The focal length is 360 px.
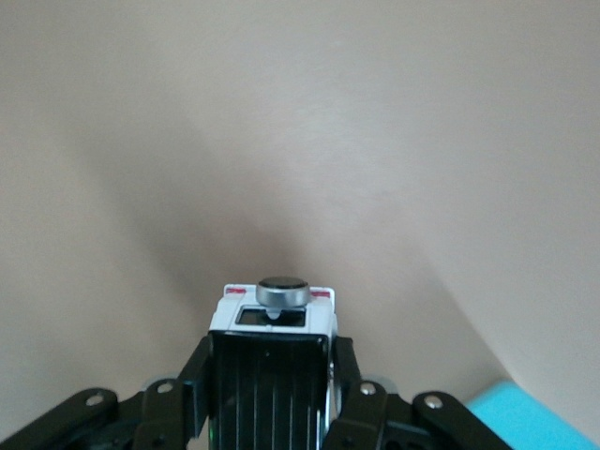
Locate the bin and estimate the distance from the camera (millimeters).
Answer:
(524,418), 241 millimeters

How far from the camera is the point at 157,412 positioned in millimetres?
104

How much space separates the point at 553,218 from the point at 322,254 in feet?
0.578

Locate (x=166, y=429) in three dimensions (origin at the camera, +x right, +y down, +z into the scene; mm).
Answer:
(-35, 52, 91)

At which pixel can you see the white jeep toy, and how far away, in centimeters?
(272, 342), 12.9 centimeters

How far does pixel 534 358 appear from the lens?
28.6 cm

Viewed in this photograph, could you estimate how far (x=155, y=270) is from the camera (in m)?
0.271

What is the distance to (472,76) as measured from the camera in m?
0.256

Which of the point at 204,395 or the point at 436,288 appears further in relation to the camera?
the point at 436,288

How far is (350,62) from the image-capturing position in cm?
25.4

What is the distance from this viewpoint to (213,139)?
259 millimetres

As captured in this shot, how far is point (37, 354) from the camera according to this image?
0.278m

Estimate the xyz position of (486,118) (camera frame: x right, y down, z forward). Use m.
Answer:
(0.133, -0.078, 0.261)

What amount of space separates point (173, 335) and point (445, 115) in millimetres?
260

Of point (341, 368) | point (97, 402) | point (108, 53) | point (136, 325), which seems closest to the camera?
point (97, 402)

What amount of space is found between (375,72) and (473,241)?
14.4cm

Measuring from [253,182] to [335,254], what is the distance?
0.264 feet

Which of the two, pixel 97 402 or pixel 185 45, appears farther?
pixel 185 45

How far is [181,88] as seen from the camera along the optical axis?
0.254m
